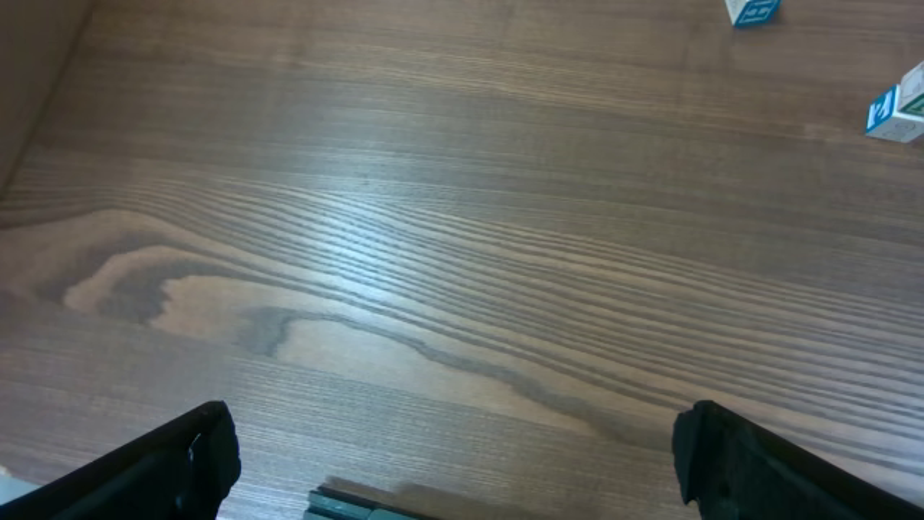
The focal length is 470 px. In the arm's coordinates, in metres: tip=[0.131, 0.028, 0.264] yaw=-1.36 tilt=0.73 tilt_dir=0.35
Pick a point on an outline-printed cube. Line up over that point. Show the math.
Outline-printed cube: pixel (892, 124)
Spot straight below the gripper: (504, 399)
Gap right in the image ~ 0.300 m
Gap up in the image ~ 0.206 m
Image right, in the arm's axes = (cos(yaw), sin(yaw)) = (cos(-1.36), sin(-1.36)) = (0.209, -0.978)
Image up, in the arm's axes = (-sin(yaw), cos(yaw)) = (0.978, 0.209)
Move = gap right * image right + gap up * image up = 0.300 * (0.209, -0.978) + 0.206 * (0.978, 0.209) = (0.264, -0.250) m
New position = tip + move = (0.131, 0.028) + (0.264, -0.250) = (0.395, -0.222) m
Length of the move = sqrt(0.264**2 + (-0.250)**2) = 0.364 m
Lined up to begin with (within 0.02 m)? 0.364 >= 0.02, so no
